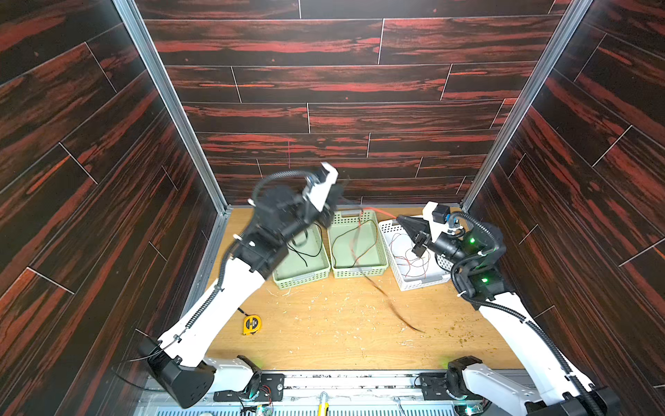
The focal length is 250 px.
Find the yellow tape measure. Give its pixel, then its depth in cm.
(251, 323), 85.9 cm
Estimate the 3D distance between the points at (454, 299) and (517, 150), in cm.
58.1
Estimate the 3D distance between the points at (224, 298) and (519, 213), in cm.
99.4
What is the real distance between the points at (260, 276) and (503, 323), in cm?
46.4
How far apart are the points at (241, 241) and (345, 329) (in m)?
0.541
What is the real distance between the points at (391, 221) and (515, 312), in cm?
62.3
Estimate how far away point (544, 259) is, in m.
0.790
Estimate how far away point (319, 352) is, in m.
0.820
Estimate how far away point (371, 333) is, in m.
0.858
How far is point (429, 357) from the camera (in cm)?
80.7
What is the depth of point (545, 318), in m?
0.801
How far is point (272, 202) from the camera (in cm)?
45.0
